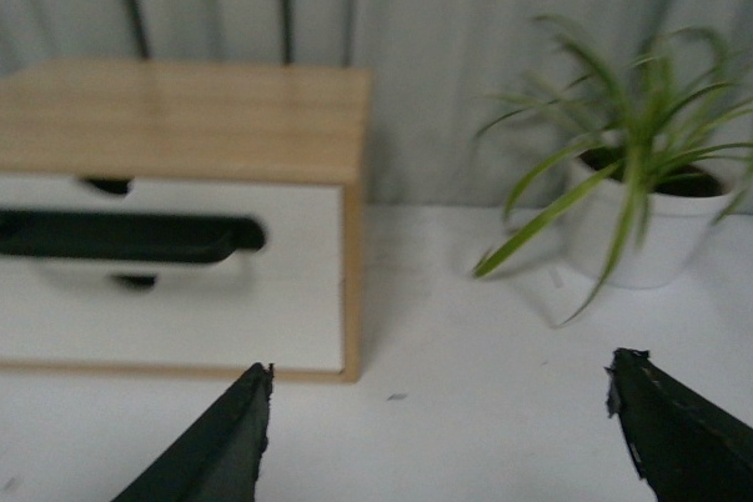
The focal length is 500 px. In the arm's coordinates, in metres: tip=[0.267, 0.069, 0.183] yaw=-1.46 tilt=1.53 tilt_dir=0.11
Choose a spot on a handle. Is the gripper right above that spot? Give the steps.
Handle: pixel (68, 235)
Going straight down, the gripper lands: below the image
Error right in the image ≈ -0.215 m
Error up in the image ≈ 0.214 m
Image right, in the arm's axes = (cos(yaw), sin(yaw)) = (cos(-1.46), sin(-1.46)) = (0.111, -0.994)
Image up, in the arm's axes = (-sin(yaw), cos(yaw)) = (0.994, 0.111)
Move = error right × image right + error up × image up = -0.215 × (0.111, -0.994) + 0.214 × (0.994, 0.111) = (0.189, 0.237) m
Target = tip + move = (0.267, 0.069) + (0.189, 0.237) = (0.456, 0.306) m
Distance to move = √(0.189² + 0.237²) = 0.303 m
Lined up (within 0.02 m)? 0.303 ≥ 0.02, so no
